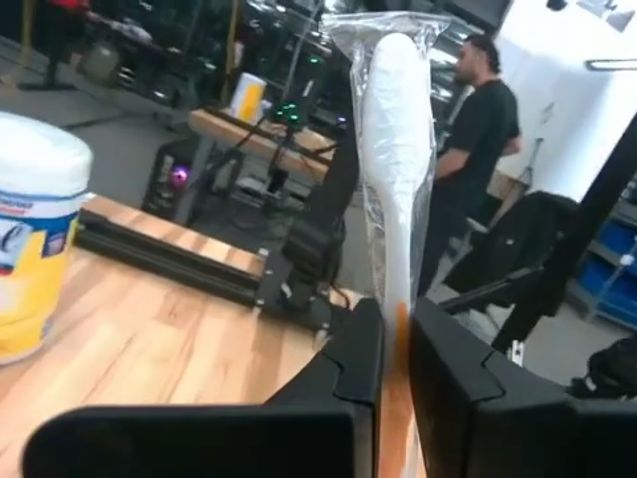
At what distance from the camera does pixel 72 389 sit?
432mm

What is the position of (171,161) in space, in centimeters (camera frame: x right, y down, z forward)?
(-78.8, -42.0, 240.3)

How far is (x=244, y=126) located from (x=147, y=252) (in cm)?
136.4

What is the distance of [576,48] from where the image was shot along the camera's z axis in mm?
3931

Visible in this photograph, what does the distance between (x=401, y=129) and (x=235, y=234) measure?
2538 mm

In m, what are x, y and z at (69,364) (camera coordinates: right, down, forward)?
(-0.253, 0.129, 0.458)

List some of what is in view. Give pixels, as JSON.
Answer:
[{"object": "slim wrapped white-and-orange toothbrush", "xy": [397, 159]}]

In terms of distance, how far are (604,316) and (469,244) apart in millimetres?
3183

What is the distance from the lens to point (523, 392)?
0.058 m

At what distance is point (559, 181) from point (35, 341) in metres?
4.787

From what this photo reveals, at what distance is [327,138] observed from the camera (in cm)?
214.7

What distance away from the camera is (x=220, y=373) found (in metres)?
0.528

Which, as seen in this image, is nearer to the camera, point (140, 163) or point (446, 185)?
point (446, 185)

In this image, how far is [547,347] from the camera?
10.896ft

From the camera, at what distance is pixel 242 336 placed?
1.998 ft

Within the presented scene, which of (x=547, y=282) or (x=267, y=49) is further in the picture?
(x=267, y=49)

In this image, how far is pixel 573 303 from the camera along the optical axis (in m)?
4.504

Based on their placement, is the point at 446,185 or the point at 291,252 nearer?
the point at 291,252
